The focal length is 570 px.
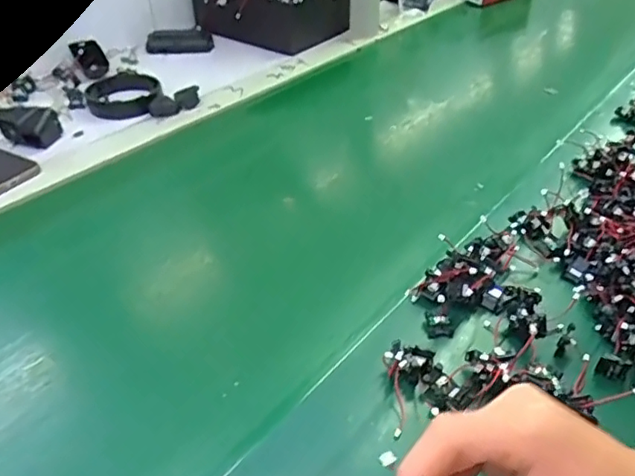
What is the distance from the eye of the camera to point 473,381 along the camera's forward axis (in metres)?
0.417

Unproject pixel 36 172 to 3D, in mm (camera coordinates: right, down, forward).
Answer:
(-317, -74, 668)

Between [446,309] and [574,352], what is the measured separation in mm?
108

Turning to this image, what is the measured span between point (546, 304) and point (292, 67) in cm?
57.9

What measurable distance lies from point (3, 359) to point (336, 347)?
1.120m

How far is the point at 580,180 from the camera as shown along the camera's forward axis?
63.6 cm

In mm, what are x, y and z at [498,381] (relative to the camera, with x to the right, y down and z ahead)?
(134, 106, 412)

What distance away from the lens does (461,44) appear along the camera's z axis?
132.9 cm

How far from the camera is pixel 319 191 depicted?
1.367m

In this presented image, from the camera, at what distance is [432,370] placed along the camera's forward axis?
16.68 inches

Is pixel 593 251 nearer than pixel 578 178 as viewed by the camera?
Yes

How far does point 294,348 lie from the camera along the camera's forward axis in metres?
1.597

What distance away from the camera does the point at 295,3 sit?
0.935 metres

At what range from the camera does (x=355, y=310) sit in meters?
1.475

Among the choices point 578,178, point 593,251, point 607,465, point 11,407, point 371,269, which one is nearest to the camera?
point 607,465

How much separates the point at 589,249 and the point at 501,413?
32.9 centimetres

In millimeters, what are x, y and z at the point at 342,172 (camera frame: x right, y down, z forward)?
(59, -149, 1291)

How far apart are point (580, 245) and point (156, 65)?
0.735 m

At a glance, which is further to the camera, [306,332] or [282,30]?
[306,332]

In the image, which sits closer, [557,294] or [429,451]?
[429,451]

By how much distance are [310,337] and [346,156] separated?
54.6cm

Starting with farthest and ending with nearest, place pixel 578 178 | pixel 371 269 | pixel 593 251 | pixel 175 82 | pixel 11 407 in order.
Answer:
1. pixel 371 269
2. pixel 175 82
3. pixel 578 178
4. pixel 593 251
5. pixel 11 407

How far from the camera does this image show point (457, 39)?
4.276 feet
